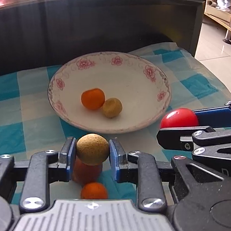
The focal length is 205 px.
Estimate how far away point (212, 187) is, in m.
0.061
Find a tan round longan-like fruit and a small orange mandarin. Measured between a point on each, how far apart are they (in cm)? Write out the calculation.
Tan round longan-like fruit: at (112, 107), depth ~ 27.6 cm
Small orange mandarin: at (92, 98), depth ~ 28.5 cm
Gap across the image ~ 2.8 cm
Depth gap = 28.5 - 27.6 = 0.9 cm
Straight-line distance = sqrt(gap across the image**2 + depth gap**2) = sqrt(2.8**2 + 0.9**2) = 2.9 cm
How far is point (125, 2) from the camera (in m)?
0.335
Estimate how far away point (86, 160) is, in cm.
13.8
